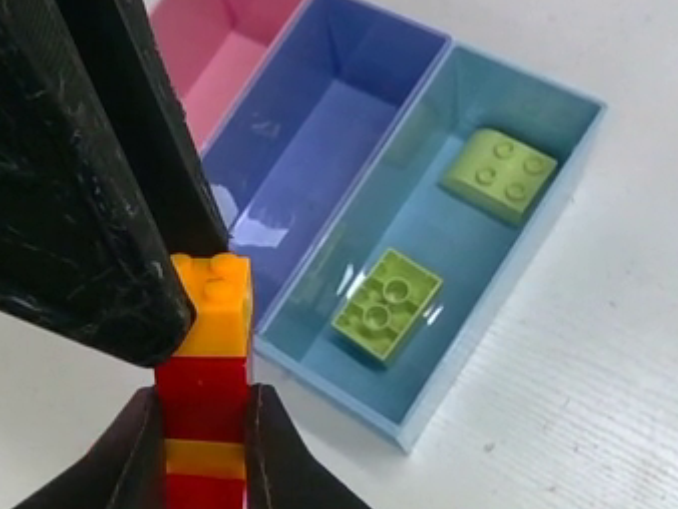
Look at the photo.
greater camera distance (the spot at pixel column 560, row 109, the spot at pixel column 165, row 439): The spot at pixel column 560, row 109.
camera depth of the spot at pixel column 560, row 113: 37.3 centimetres.
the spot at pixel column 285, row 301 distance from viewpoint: 34.5 centimetres.
